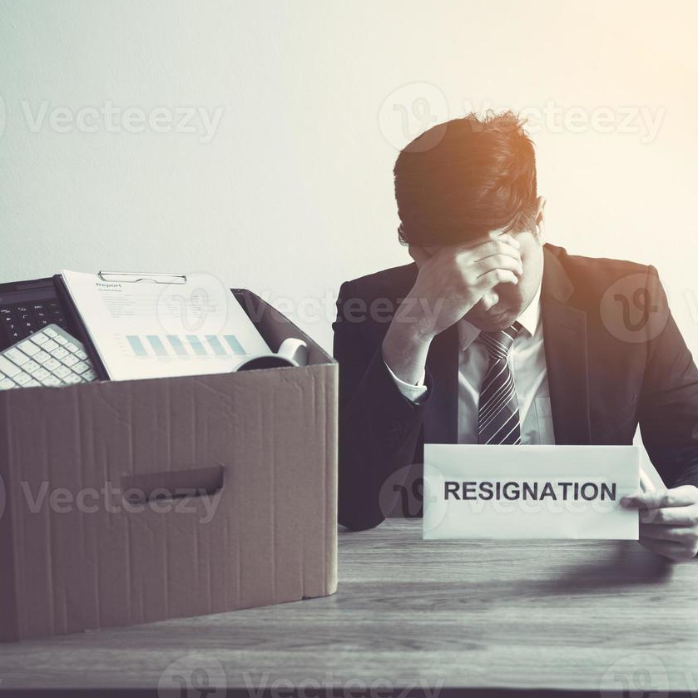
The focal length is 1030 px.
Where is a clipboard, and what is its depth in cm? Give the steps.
Pixel: (168, 329)
Opposite edges: (67, 312), (270, 349)
Span in the image = sqrt((270 - 67)**2 + (349 - 312)**2) = 206 px
True span ~ 21.0 cm
Depth = focal length * true span / span in the image = 1030 * 21.0 / 206 = 105.0 cm
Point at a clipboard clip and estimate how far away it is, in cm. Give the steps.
Pixel: (141, 278)
Opposite edges: (96, 275), (185, 279)
Span in the image = sqrt((185 - 96)**2 + (279 - 275)**2) = 89 px
True span ~ 9.7 cm
Depth = focal length * true span / span in the image = 1030 * 9.7 / 89 = 112.3 cm
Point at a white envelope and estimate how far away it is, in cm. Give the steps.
Pixel: (530, 489)
Opposite edges: (424, 492), (640, 487)
Span in the image = sqrt((640 - 424)**2 + (492 - 487)**2) = 216 px
True span ~ 22.3 cm
Depth = focal length * true span / span in the image = 1030 * 22.3 / 216 = 106.3 cm
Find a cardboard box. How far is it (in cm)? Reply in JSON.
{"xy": [152, 488], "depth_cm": 97.7}
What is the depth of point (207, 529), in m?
0.971
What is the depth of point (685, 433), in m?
1.480
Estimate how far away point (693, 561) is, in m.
1.141
